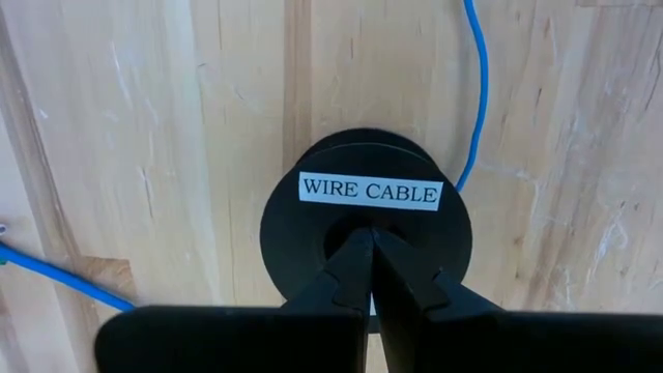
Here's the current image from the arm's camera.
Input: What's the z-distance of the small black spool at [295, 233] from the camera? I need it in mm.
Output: 113 mm
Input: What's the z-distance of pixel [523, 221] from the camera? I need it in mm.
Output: 136 mm
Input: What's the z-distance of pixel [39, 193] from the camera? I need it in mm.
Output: 148 mm
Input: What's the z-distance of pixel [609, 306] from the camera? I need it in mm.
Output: 144 mm
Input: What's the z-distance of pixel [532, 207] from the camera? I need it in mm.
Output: 134 mm
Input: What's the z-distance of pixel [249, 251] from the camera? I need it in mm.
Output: 149 mm
